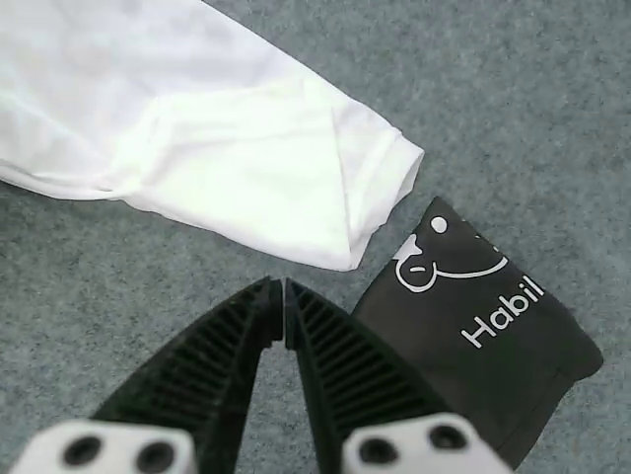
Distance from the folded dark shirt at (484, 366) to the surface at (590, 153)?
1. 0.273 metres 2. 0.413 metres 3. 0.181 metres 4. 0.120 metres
3

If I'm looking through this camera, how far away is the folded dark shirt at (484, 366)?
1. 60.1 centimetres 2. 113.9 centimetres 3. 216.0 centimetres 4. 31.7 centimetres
4

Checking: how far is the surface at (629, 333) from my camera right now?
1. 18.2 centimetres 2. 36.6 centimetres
2

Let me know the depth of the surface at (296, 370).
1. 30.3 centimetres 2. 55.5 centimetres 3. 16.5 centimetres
1

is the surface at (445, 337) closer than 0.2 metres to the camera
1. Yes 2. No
2

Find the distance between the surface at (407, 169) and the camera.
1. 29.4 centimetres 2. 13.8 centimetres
1

